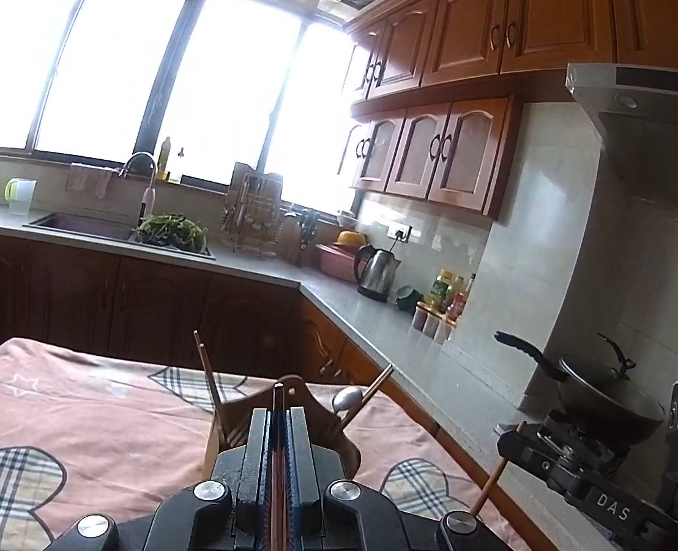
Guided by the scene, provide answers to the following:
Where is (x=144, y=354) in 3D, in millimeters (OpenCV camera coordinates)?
(-769, 306, 1334)

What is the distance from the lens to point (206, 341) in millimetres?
1431

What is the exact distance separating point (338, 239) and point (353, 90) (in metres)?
0.808

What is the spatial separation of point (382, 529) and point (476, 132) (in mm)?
1353

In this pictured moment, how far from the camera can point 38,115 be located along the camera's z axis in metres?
1.430

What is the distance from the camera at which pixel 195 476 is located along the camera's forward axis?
39.1 centimetres

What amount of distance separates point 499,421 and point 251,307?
1025mm

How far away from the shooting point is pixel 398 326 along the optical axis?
1.339m

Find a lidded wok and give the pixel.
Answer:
[604,389]

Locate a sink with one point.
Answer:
(84,224)

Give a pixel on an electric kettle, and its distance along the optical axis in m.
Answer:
(378, 273), 1.700 m

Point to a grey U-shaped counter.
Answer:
[353, 313]

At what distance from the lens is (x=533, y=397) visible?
2.953 feet

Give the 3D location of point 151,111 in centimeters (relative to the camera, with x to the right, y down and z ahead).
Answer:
(-96.4, -93.0, 173.4)

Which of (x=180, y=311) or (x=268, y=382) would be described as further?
(x=180, y=311)

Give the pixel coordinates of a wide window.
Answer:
(145,68)

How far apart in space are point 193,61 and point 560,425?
2274mm

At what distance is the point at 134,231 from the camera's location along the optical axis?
4.750 feet

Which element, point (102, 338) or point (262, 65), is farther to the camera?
point (262, 65)

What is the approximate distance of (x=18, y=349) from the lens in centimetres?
45.6

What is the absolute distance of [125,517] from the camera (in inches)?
11.20

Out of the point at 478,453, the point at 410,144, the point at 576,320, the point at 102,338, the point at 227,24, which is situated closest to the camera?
the point at 478,453
